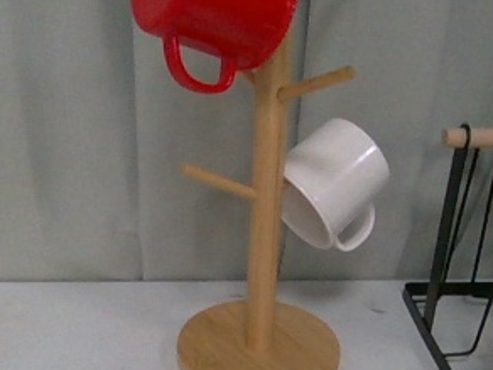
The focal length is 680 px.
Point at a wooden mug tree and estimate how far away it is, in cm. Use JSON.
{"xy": [257, 352], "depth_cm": 51.2}
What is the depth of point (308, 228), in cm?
48.8
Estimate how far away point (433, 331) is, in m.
0.563
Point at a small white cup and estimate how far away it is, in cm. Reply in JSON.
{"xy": [335, 171], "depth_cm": 45.0}
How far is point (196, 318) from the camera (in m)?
0.546
